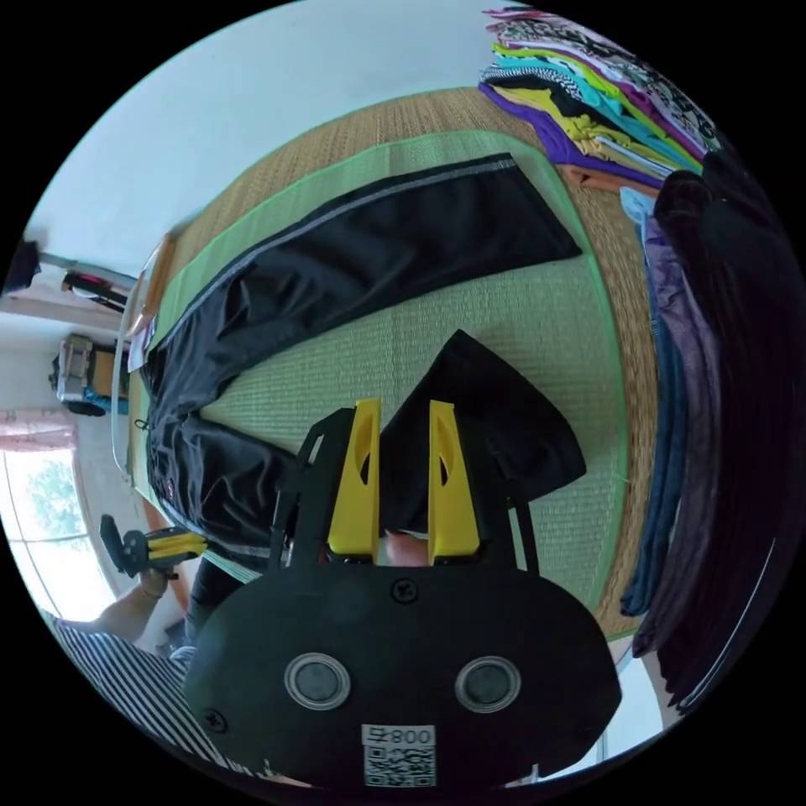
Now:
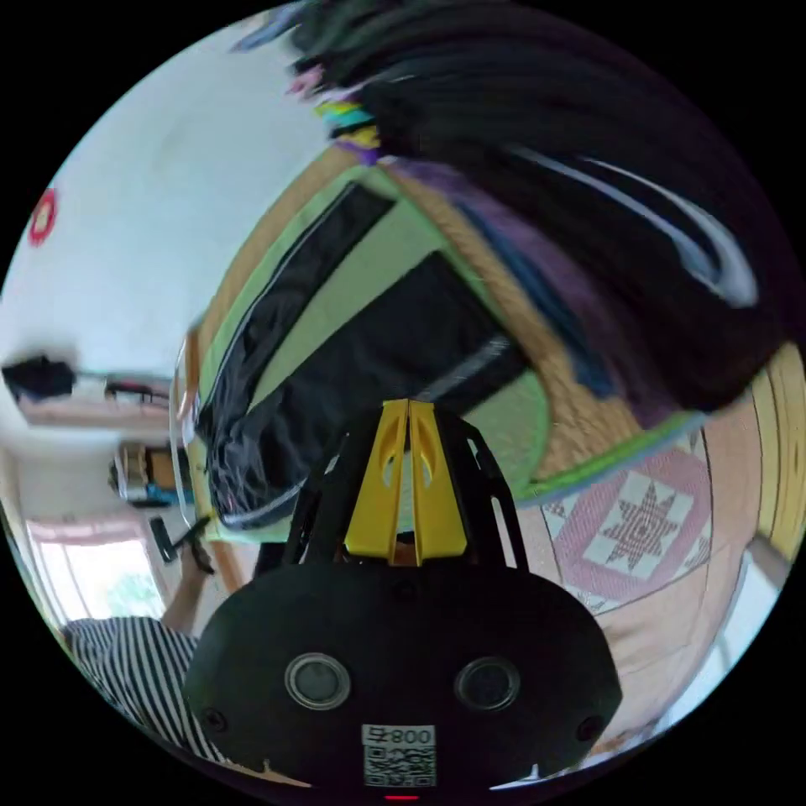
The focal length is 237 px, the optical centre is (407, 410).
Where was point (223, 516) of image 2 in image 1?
[161, 497]
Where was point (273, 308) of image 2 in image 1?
[281, 268]
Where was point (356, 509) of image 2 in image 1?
on the gripper
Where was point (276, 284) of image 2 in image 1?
[298, 231]
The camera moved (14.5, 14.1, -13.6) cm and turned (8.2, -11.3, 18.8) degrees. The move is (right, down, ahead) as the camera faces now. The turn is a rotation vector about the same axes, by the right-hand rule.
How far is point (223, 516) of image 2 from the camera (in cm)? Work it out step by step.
Match in image 1: (161, 497)
Lens distortion: too large to triangulate
Depth by eye ≈ 62.8 cm
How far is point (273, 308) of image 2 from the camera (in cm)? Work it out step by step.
Match in image 1: (281, 268)
Lens distortion: too large to triangulate
Depth by eye ≈ 49.4 cm
